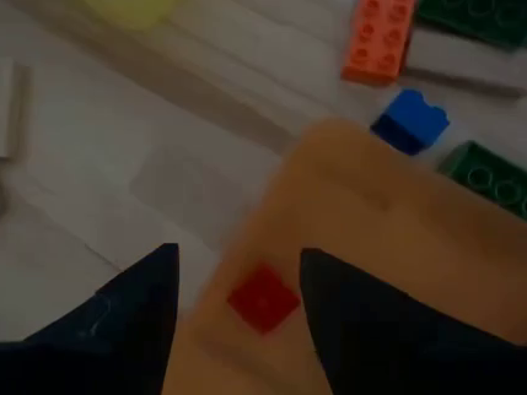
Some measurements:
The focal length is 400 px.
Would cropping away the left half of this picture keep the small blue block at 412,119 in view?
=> Yes
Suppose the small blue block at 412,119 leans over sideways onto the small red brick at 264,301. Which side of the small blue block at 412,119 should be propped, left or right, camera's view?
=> Left
